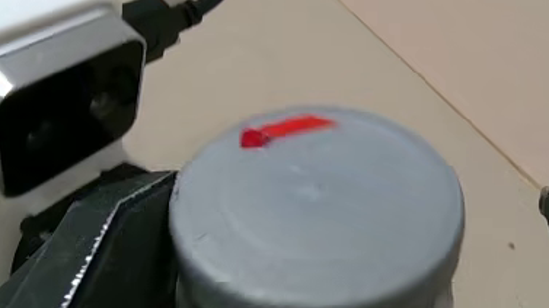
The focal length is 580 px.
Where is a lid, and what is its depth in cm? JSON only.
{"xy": [313, 208], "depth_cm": 8.9}
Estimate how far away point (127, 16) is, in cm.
17.3
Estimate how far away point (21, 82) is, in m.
0.125
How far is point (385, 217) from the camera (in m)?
0.089
